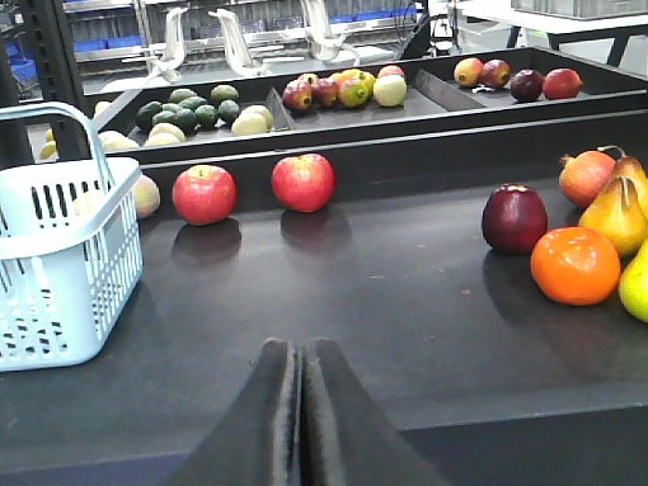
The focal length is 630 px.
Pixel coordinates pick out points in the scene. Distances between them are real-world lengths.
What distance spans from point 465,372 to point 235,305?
0.919 ft

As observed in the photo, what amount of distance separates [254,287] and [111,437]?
27.6cm

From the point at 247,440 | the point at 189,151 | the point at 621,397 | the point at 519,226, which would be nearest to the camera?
the point at 247,440

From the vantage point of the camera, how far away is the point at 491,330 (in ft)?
2.07

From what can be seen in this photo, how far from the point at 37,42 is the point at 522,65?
1.35 meters

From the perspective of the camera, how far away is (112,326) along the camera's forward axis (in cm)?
69.9

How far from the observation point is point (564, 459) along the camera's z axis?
0.43 meters

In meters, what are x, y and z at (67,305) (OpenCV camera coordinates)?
(-0.247, 0.060, 0.600)

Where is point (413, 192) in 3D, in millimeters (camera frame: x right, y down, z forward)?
(145, -82, 1026)

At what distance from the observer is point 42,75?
40.03 inches

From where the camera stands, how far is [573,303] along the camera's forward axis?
0.65m

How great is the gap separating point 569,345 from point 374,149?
1.820 feet

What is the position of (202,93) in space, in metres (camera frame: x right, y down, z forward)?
(-0.352, -0.434, 1.799)

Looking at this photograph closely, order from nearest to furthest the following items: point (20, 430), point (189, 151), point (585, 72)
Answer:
point (20, 430), point (189, 151), point (585, 72)

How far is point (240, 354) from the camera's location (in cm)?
62.8

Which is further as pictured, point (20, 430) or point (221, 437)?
point (20, 430)

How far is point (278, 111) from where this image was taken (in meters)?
1.54

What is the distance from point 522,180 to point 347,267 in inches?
15.62

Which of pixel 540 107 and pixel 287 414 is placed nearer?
pixel 287 414

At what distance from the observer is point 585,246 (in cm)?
64.4

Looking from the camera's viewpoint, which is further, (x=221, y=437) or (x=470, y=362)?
(x=470, y=362)

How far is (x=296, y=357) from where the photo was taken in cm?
10.6

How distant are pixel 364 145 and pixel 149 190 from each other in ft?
1.20
